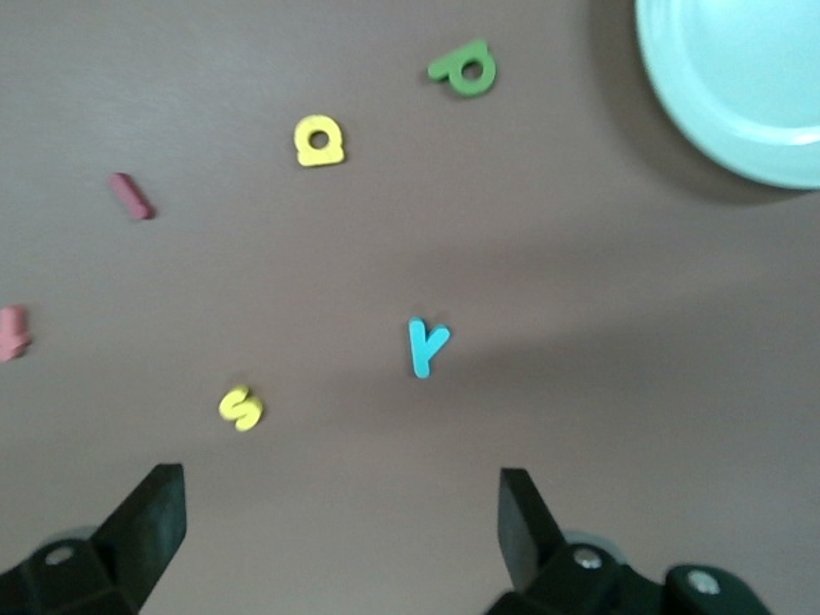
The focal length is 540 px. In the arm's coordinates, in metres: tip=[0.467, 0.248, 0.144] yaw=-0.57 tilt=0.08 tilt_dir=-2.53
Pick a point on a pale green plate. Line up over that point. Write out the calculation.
Pale green plate: pixel (750, 62)
Where the gripper would land: (368, 337)
Gap right in the picture: about 0.200 m
Gap up in the picture: about 0.149 m
Picture right, in the arm's axes = (cos(yaw), sin(yaw)) = (cos(-0.57), sin(-0.57)) = (0.842, -0.540)
Picture up, in the arm's axes = (-sin(yaw), cos(yaw)) = (0.540, 0.842)
Move = gap right * picture right + gap up * picture up = 0.200 * (0.842, -0.540) + 0.149 * (0.540, 0.842) = (0.249, 0.017) m
New position = tip + move = (0.467, 0.248) + (0.249, 0.017) = (0.716, 0.265) m
Length of the move = sqrt(0.249^2 + 0.017^2) = 0.250 m
Lined up already (within 0.02 m)? 0.250 >= 0.02, so no
